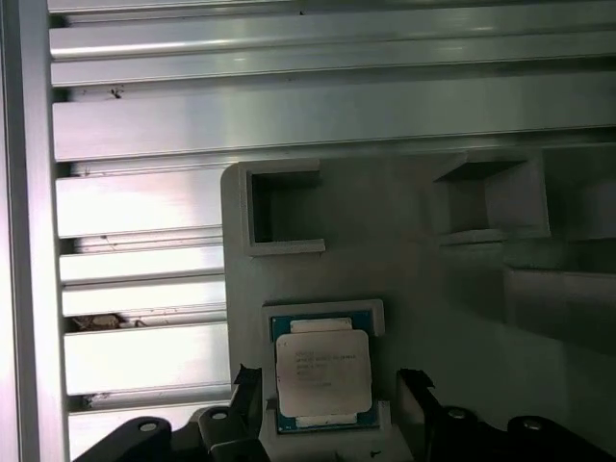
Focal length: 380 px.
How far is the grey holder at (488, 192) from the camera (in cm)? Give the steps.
Physical size ≈ 5.0 cm
Edges: (435, 200), (544, 191)
Apparent size = √((544 - 435)² + (200 - 191)²) = 109 px
Depth = focal length · physical size / apparent size = 380 · 5.0 / 109 = 17.4 cm
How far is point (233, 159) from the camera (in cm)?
20.0
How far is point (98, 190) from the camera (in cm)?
19.6
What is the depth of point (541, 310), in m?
0.17
